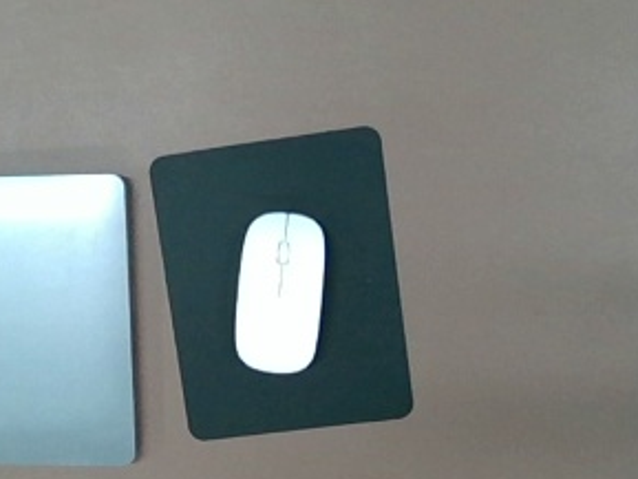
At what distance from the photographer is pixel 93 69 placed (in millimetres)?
601

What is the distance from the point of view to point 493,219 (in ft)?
1.99

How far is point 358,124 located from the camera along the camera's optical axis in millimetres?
602

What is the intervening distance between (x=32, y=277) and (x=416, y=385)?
11.24 inches

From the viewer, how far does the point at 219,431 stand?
61.7 cm

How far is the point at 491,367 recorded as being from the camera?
61.2 cm

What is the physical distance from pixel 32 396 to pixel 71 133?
192 millimetres

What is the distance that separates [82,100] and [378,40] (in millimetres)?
211

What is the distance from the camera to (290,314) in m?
0.59

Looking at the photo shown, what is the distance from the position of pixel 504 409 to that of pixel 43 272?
34.4 centimetres

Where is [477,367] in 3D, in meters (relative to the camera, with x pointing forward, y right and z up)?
(0.612, 0.112, -0.092)

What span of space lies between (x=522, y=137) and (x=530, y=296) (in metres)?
0.11

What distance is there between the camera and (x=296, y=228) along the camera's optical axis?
1.933ft

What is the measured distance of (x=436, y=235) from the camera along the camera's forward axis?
606 millimetres

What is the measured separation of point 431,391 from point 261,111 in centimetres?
23.2

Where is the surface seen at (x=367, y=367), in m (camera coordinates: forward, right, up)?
(0.612, 0.034, -0.092)

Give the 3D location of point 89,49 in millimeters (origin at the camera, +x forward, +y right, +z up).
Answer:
(600, -162, 133)

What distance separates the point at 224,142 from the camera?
60.3 centimetres
